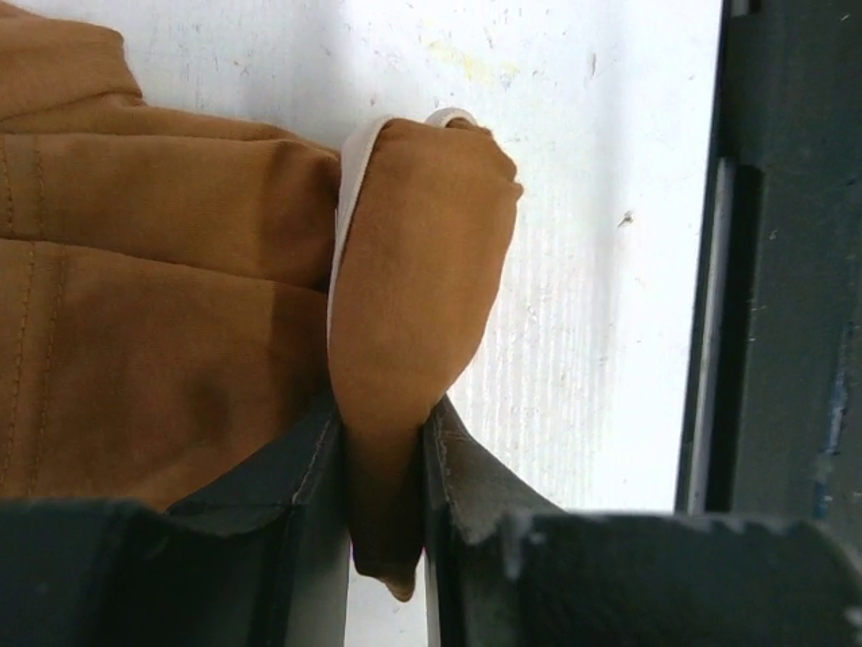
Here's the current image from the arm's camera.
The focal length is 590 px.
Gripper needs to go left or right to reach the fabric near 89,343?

Hmm, left.

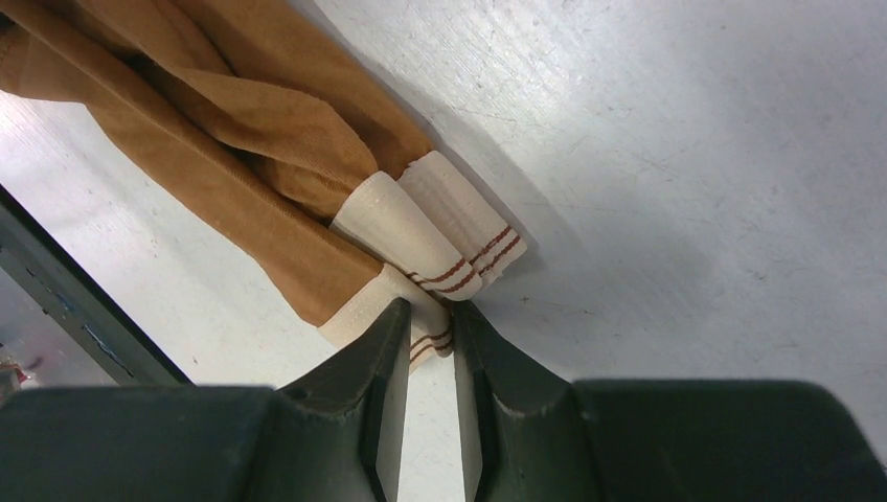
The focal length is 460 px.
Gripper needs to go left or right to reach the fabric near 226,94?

Hmm, left.

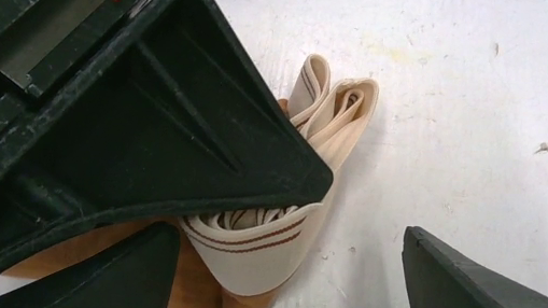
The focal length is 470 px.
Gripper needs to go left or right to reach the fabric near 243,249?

Hmm, left.

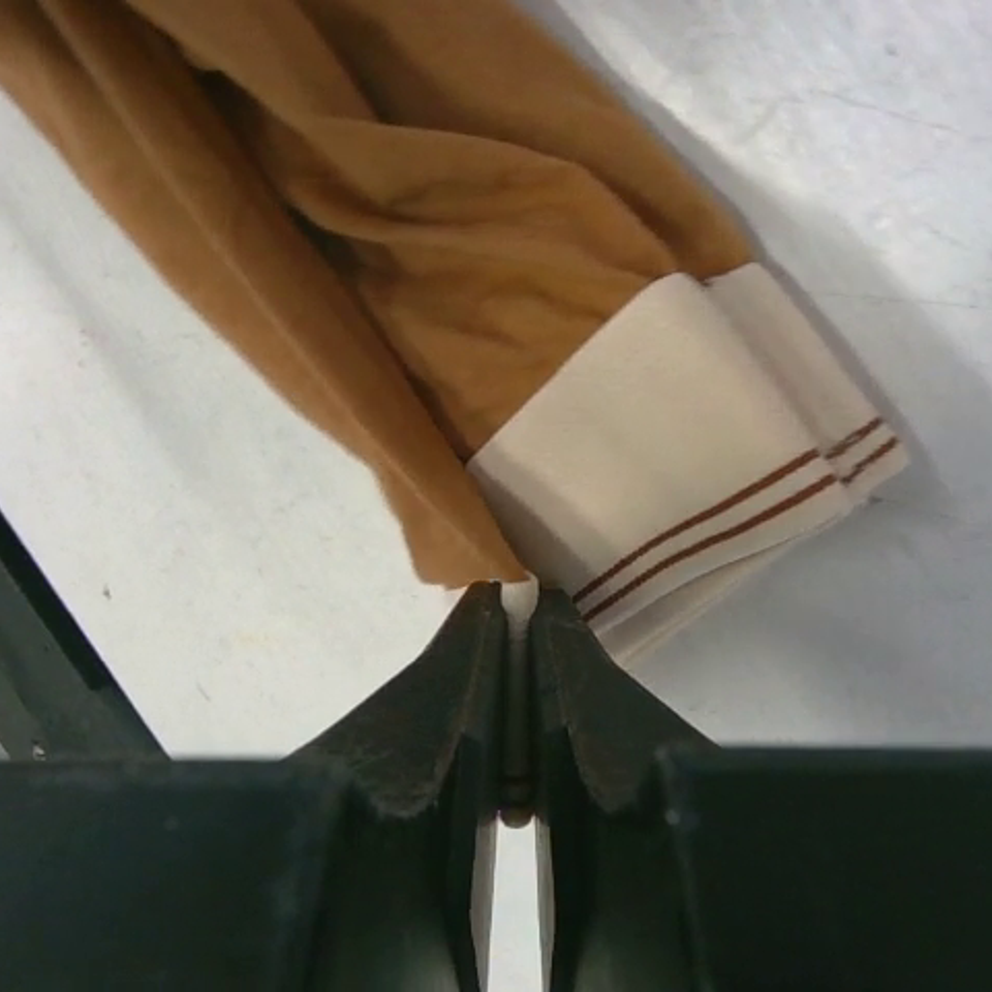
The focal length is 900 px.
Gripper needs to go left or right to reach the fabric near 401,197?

Hmm, left.

